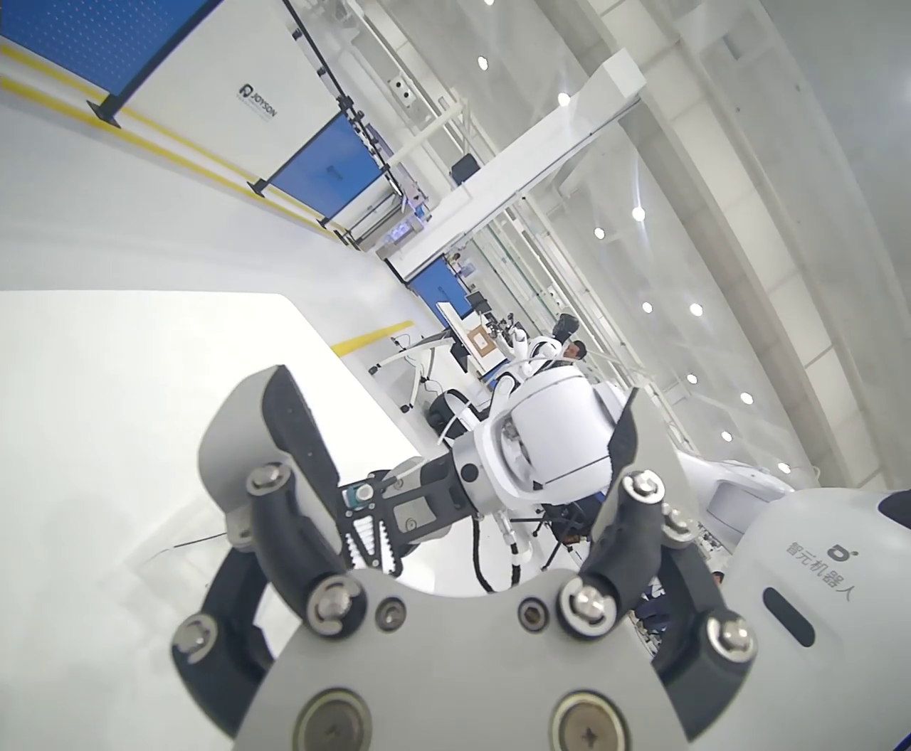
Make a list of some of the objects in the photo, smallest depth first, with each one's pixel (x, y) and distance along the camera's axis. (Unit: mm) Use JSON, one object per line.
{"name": "white partition panel", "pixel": [239, 87], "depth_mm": 2048}
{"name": "brown cardboard box", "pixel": [478, 336], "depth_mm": 2755}
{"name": "black office chair", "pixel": [440, 413], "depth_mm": 2772}
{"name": "blue partition panel", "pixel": [335, 166], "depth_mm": 3283}
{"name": "white desk", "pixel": [445, 373], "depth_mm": 4118}
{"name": "blue partition panel", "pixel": [437, 282], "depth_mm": 5426}

